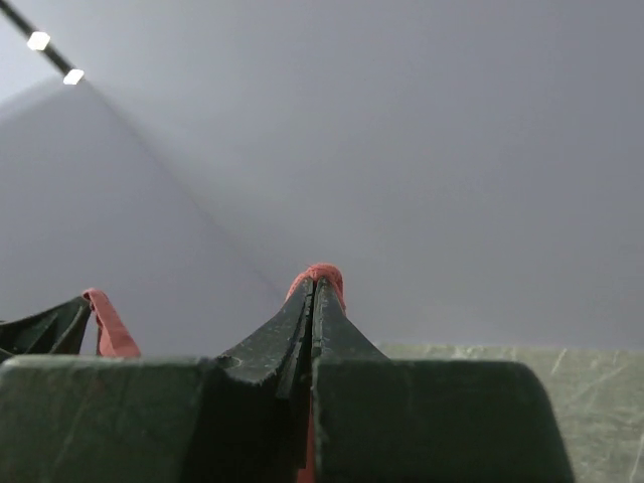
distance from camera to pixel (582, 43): 41.8 cm.
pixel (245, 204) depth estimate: 88.5 cm.
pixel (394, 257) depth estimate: 78.4 cm.
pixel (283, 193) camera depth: 80.2 cm.
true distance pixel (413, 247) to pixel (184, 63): 52.0 cm.
